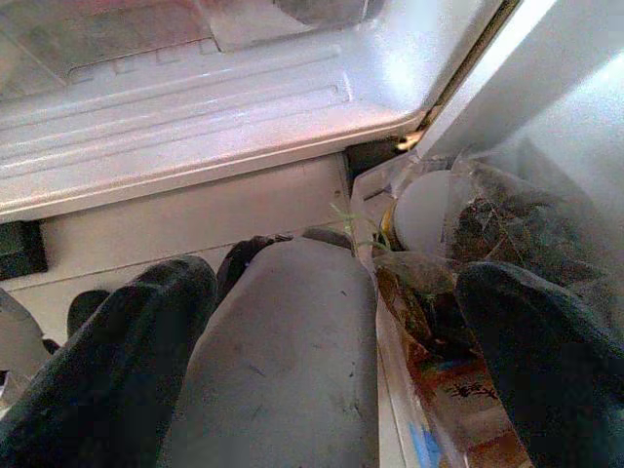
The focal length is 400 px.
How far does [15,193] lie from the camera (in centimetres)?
44.5

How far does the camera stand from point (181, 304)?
8.3 centimetres

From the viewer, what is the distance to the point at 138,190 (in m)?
0.477

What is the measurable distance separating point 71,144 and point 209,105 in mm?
159

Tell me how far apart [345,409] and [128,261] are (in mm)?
491

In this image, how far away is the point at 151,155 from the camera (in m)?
0.430

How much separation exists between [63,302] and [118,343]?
56.6cm

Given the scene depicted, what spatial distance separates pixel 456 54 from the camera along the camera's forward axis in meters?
0.285

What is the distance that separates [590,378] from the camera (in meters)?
0.063

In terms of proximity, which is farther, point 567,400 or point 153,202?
point 153,202

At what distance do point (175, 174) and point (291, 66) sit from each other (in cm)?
17.7

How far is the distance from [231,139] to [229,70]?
0.248 feet

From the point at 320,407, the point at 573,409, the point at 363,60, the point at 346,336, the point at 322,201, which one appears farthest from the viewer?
the point at 322,201

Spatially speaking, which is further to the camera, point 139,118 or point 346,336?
point 139,118

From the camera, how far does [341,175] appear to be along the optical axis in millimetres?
512

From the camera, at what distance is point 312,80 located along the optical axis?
0.423 meters

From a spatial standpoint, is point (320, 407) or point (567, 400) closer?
point (567, 400)

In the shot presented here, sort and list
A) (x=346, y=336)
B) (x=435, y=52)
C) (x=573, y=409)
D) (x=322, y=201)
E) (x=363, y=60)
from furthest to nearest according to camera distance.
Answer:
(x=322, y=201), (x=363, y=60), (x=435, y=52), (x=346, y=336), (x=573, y=409)

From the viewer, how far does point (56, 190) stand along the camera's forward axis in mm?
444

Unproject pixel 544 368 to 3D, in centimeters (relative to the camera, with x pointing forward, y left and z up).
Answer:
(7.2, -4.2, -2.5)

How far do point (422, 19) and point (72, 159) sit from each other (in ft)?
1.265

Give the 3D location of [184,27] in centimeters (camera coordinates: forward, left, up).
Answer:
(39.8, 13.0, 20.5)

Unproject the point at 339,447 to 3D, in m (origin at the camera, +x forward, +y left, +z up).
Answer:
(0.097, -0.007, -0.054)
